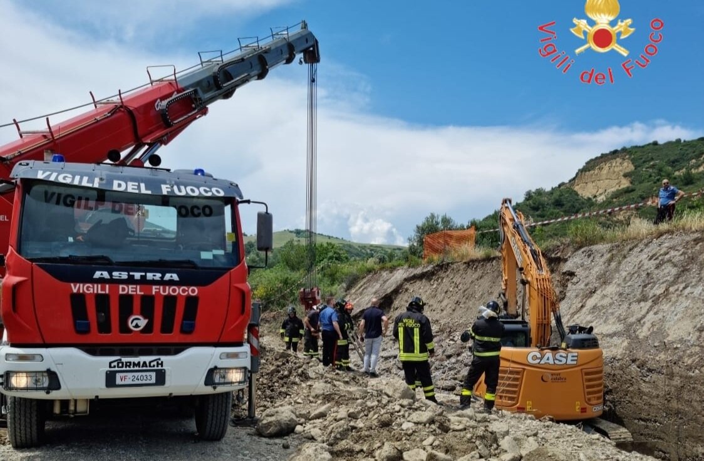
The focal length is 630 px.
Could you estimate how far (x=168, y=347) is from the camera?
587 cm

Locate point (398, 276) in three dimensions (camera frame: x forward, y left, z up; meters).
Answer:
(24.91, -1.85, -1.82)

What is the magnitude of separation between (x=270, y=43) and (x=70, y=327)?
450 inches

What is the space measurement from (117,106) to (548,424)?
867 cm

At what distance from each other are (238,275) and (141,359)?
1188mm

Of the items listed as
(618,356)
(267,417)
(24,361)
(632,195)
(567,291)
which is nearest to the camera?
(24,361)

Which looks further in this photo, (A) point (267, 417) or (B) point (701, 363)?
(B) point (701, 363)

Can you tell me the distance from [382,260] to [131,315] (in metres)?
24.7

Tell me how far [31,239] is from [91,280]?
696 millimetres

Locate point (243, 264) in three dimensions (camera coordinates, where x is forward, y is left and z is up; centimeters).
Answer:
(636, 110, -34)

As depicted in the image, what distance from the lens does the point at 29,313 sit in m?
5.47

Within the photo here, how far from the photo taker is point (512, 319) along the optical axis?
12195 mm

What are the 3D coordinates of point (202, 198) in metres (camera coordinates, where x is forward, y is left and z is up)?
(6.46, 1.54, 0.33)

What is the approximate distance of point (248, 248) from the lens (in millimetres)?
13125

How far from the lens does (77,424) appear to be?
707 cm

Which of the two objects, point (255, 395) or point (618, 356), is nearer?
point (255, 395)

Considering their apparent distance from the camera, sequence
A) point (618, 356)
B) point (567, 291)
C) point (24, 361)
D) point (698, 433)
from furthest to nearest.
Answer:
point (567, 291)
point (618, 356)
point (698, 433)
point (24, 361)

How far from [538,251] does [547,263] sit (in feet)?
21.6

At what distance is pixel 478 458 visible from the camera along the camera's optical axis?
6.07 m

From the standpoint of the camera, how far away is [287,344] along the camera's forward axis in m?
17.8

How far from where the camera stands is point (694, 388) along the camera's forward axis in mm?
11094

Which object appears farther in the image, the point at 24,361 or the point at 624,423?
the point at 624,423

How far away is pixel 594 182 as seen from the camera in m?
49.4
